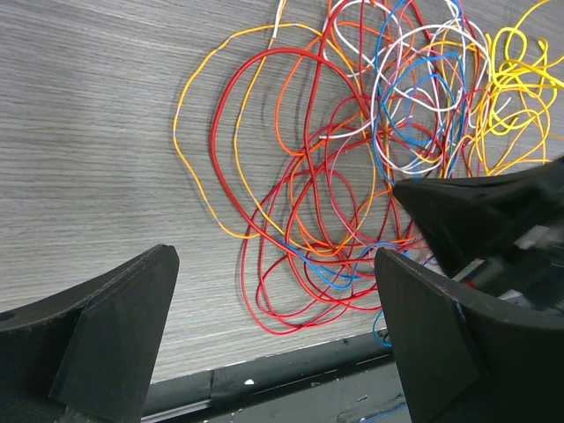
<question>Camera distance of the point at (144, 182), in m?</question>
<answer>0.212</answer>
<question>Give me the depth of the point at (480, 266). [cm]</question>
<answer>20.2</answer>
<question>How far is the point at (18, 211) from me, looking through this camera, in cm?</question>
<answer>18.3</answer>
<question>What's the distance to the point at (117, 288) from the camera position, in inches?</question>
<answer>3.8</answer>
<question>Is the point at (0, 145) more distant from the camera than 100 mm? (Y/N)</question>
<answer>Y.</answer>
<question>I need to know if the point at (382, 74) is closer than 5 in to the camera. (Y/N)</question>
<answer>N.</answer>
